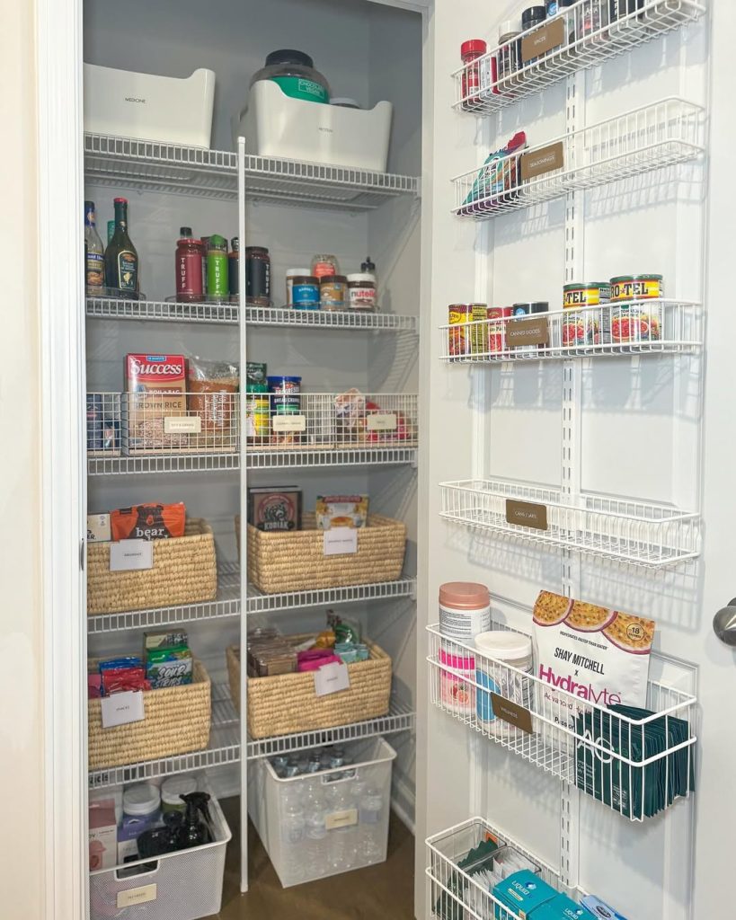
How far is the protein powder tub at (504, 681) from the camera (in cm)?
146.2
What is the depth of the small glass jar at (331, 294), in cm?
235.4
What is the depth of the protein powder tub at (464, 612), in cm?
158.0
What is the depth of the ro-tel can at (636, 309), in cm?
117.7
